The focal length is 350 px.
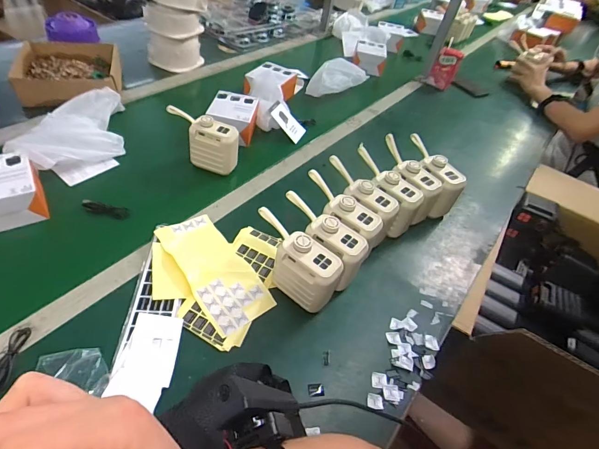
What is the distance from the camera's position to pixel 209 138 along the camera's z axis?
0.647m

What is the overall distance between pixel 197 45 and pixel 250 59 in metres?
0.185

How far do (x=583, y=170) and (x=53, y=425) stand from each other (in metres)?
1.423

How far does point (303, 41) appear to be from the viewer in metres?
1.305

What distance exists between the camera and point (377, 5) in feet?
5.391

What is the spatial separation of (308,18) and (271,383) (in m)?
1.374

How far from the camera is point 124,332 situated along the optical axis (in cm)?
43.6

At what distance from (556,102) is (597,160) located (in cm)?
22.0

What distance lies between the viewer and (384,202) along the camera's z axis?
574 mm

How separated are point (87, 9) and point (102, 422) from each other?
1729 millimetres

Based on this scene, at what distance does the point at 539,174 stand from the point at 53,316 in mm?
1690

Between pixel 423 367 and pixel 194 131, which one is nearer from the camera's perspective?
pixel 423 367

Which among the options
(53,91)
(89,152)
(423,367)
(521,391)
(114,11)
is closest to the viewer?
(423,367)

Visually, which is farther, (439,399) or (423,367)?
(439,399)

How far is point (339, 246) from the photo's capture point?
0.487 meters

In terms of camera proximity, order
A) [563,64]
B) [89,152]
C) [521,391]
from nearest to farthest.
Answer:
[521,391]
[89,152]
[563,64]

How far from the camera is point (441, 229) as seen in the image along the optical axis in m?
0.684

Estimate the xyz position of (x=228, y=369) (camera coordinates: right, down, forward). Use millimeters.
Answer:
(-81, 163, 388)

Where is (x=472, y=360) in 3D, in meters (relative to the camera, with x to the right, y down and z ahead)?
(0.301, 0.240, 0.632)

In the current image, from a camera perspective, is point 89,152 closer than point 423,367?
No

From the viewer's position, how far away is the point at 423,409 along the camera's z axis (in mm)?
1229

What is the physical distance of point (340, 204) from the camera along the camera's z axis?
0.539m

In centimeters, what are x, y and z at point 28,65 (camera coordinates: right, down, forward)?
(-65.1, -38.1, 79.8)
